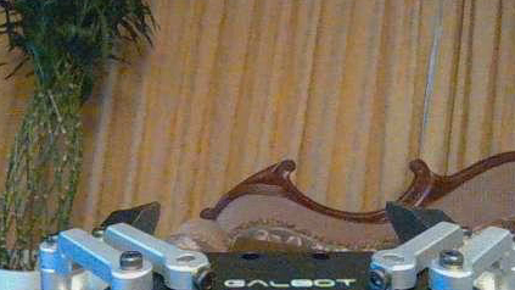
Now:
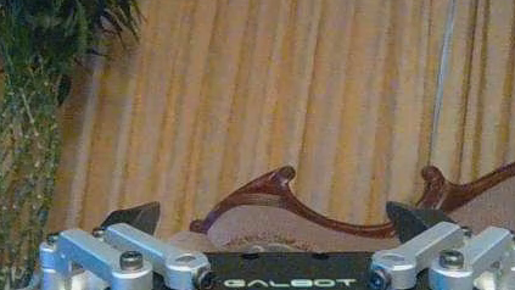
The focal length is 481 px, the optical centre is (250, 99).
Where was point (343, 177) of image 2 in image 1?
[340, 170]
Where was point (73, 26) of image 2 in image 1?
[95, 34]
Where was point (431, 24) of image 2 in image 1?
[421, 29]
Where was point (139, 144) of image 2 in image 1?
[152, 140]
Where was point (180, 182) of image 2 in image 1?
[190, 175]
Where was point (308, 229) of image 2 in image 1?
[308, 216]
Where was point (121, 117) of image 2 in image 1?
[135, 115]
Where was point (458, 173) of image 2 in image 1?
[443, 166]
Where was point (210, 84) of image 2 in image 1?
[217, 85]
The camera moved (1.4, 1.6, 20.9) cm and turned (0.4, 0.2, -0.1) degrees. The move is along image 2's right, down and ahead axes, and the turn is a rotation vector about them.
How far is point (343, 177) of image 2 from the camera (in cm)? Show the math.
In image 1: (340, 170)
Lens distortion: small
With the camera's turn undone = (340, 170) rotated by (-0.4, -0.2, 0.1) degrees = (338, 174)
Parallax in x = 338 - 343 = -5 px, too small to triangulate
Depth by eye ≈ 237.5 cm
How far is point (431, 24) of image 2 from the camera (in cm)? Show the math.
In image 1: (421, 29)
Lens distortion: small
With the camera's turn undone = (421, 29) rotated by (-0.4, -0.2, 0.1) degrees = (419, 33)
Parallax in x = 419 - 431 = -12 px
Pixels from centre = 419 - 250 = 169 px
Depth = (focal length × move right - pixels from centre × move ahead) / parallax = (481 × 1.4 - 169 × 20.9) / (-12) = (673.4 - 3532.1) / (-12) = -2858.7 / (-12) = 238.2 cm
